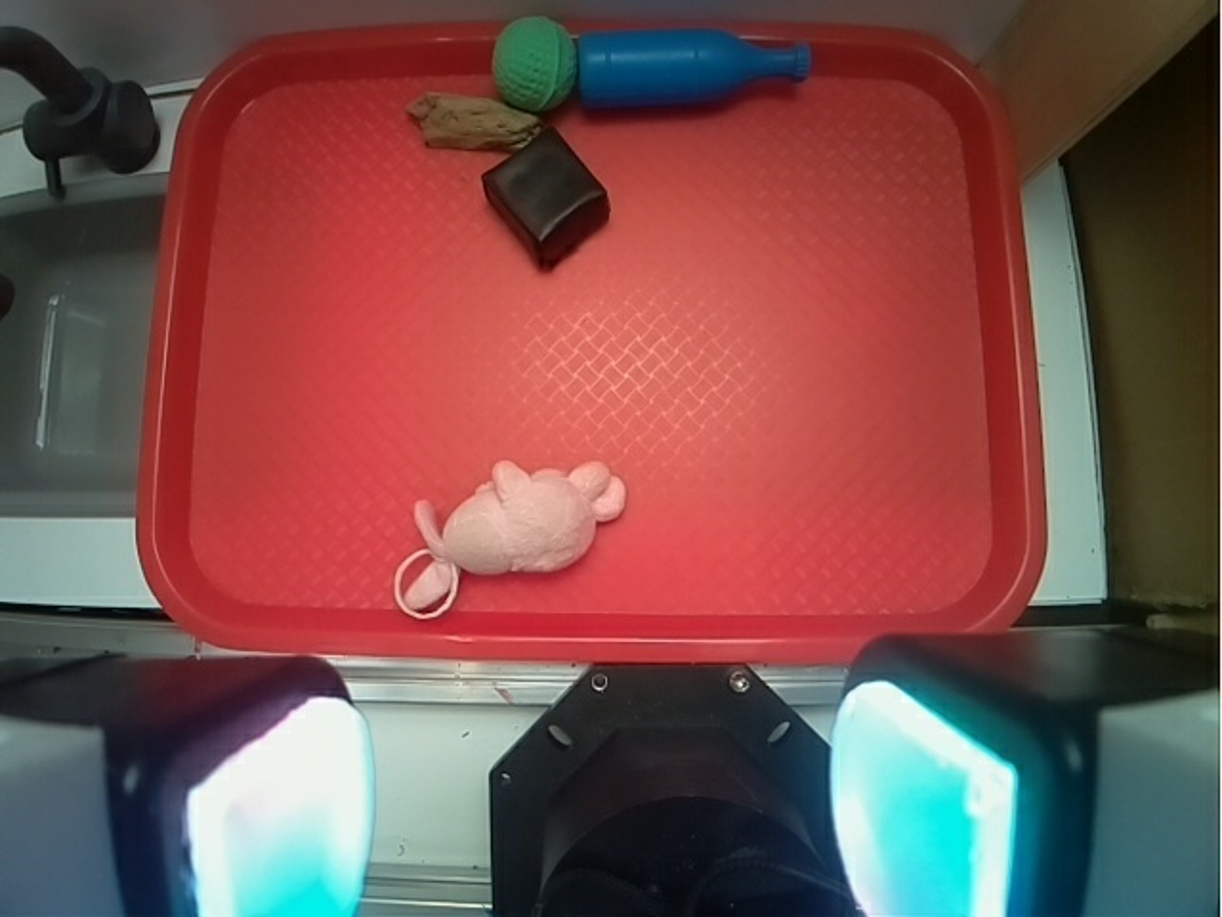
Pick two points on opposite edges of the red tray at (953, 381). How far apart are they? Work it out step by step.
True size: about 40.5 cm
Opposite edges: (153, 343), (1032, 343)
Apparent size = 1032 - 153 = 879 px
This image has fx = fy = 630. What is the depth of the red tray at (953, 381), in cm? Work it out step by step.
Distance = focal length * true size / apparent size = 630 * 40.5 / 879 = 29.0 cm
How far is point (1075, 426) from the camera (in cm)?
28.6
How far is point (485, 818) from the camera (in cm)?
27.4
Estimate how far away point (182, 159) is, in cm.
29.5
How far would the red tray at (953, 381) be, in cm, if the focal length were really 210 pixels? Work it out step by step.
Distance = focal length * true size / apparent size = 210 * 40.5 / 879 = 9.7 cm
